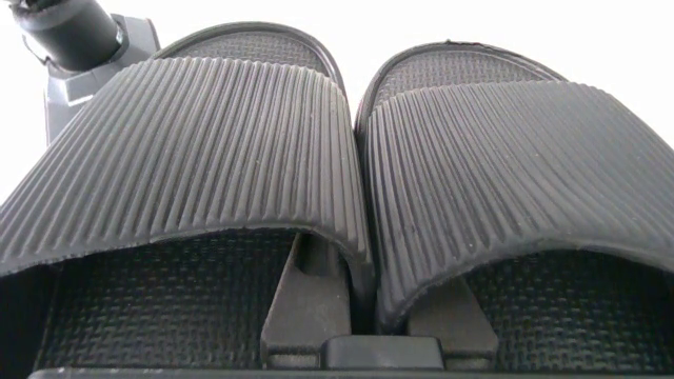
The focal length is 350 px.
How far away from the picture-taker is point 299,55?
6.08 inches

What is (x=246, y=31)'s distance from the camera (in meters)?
0.160

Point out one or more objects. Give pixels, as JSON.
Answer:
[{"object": "black slippers", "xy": [211, 147]}]
